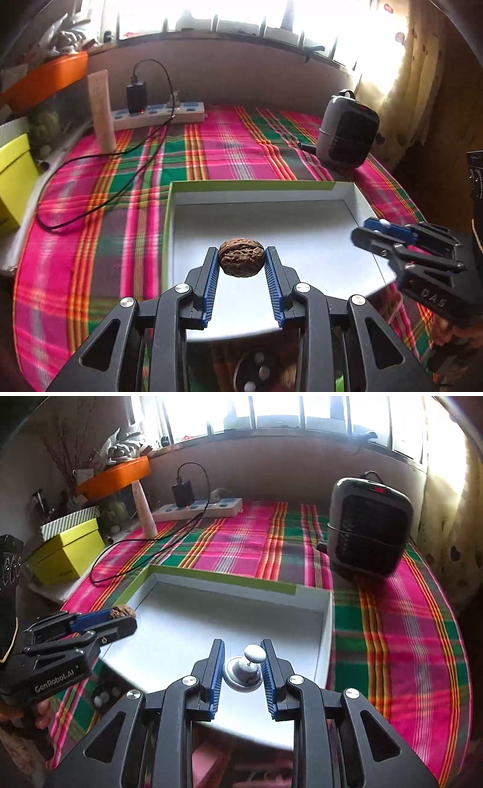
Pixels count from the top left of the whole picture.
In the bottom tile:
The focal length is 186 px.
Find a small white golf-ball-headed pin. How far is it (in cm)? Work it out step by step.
Location: (255, 654)
Edge pixels: (244, 652), (266, 655)
Span in the image = √((266 - 244)² + (655 - 652)²) = 22 px
Physical span ≈ 1.2 cm
Depth = focal length · physical span / span in the image = 186 · 1.2 / 22 = 10.1 cm
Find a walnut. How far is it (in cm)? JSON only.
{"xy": [123, 612], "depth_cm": 15.5}
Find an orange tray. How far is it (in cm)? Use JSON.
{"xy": [115, 475], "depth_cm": 34.8}
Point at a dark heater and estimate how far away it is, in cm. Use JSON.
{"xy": [370, 524], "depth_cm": 17.3}
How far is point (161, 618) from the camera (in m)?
0.21
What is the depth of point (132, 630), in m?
0.15
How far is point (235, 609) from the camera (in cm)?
21.2
